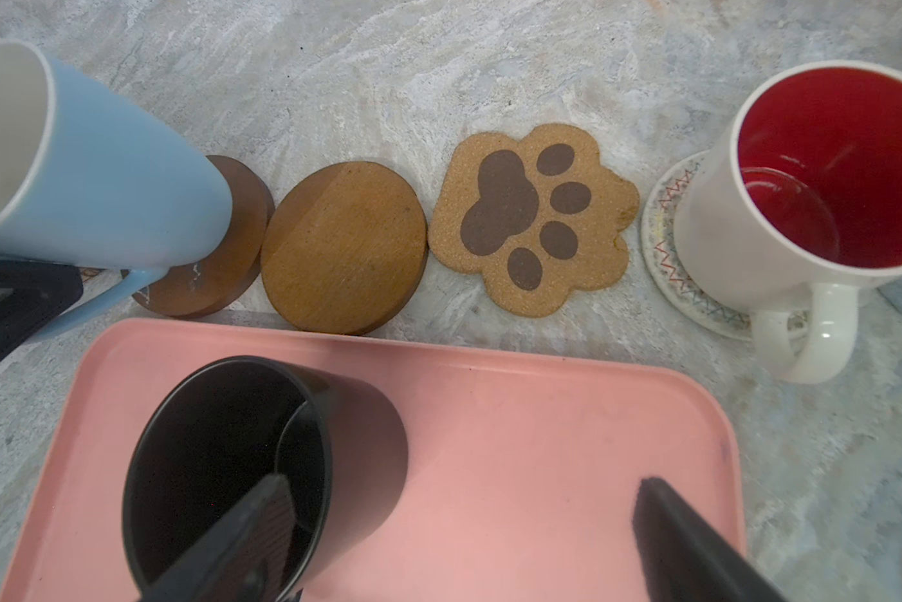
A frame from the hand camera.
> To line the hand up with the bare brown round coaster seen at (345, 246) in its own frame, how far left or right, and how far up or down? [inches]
2.7 inches left, then 1.2 inches down.
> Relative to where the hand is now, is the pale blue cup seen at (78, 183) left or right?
Left.
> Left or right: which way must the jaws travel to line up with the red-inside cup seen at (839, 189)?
Right.
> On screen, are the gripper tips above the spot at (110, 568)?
Yes.
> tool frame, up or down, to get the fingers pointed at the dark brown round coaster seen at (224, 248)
Down.
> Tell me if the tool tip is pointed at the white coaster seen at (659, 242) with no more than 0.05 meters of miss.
No.
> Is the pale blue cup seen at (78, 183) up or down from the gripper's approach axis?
Up.
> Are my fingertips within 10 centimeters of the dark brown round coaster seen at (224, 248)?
No.
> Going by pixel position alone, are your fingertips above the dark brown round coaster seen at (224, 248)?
No.
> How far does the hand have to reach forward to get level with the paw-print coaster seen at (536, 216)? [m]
Roughly 0.181 meters.
